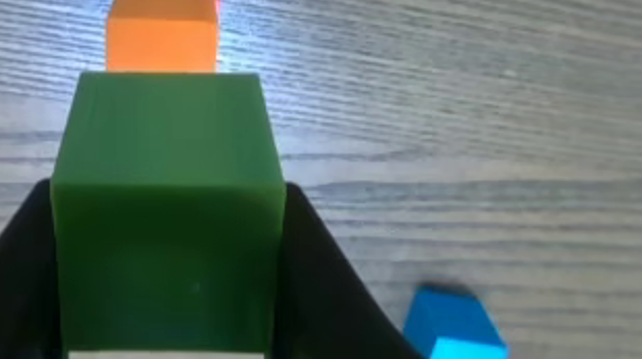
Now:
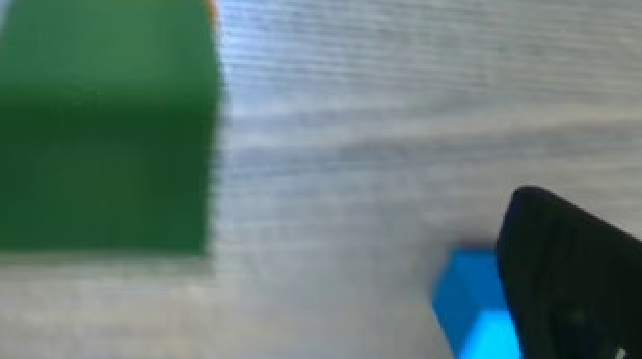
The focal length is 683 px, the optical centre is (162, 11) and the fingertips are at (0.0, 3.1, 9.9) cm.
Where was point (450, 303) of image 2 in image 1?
[417, 336]
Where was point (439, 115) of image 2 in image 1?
[400, 164]
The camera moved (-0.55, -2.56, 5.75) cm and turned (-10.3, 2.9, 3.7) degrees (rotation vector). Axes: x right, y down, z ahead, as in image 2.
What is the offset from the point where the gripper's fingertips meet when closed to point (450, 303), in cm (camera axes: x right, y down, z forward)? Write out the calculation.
Same point in image 1: (417, 336)
Lens distortion: small
With the camera's turn undone = (417, 336) rotated by (10.3, -2.9, -3.7) degrees = (379, 178)
Shift in y = 178 - 303 = -125 px
Pixels from centre = 178 - 11 = 167 px
Depth = (focal length · move down - pixels from centre · move ahead) / shift = (683 · (-2.56) - 167 · 5.75) / (-125) = (-1748.48 - 960.25) / (-125) = -2708.73 / (-125) = 21.7 cm
Right of the camera = (x - centre x) · depth / focal length = (450 - 162) · 21.7 / 683 = 9.2 cm
Down from the camera = (y - centre y) · depth / focal length = (303 - 11) · 21.7 / 683 = 9.3 cm
Offset = (right, down, depth) - fingertips = (9.2, 9.3, 21.7) - (0.0, 3.1, 9.9) = (9.2, 6.2, 11.8) cm
Between the fingers? no
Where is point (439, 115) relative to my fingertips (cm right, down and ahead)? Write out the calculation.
Same point in image 1: (400, 164)
Lens distortion: small
With the camera's turn undone = (400, 164) rotated by (10.3, -2.9, -3.7) degrees = (362, 24)
Shift in y = 24 - 115 = -91 px
Pixels from centre = 24 - 11 = 13 px
Depth = (focal length · move down - pixels from centre · move ahead) / shift = (683 · (-2.56) - 13 · 5.75) / (-91) = (-1748.48 - 74.75) / (-91) = -1823.23 / (-91) = 20.0 cm
Right of the camera = (x - centre x) · depth / focal length = (439 - 162) · 20.0 / 683 = 8.1 cm
Down from the camera = (y - centre y) · depth / focal length = (115 - 11) · 20.0 / 683 = 3.0 cm
Offset = (right, down, depth) - fingertips = (8.1, 3.0, 20.0) - (0.0, 3.1, 9.9) = (8.1, -0.1, 10.1) cm
Between the fingers? no
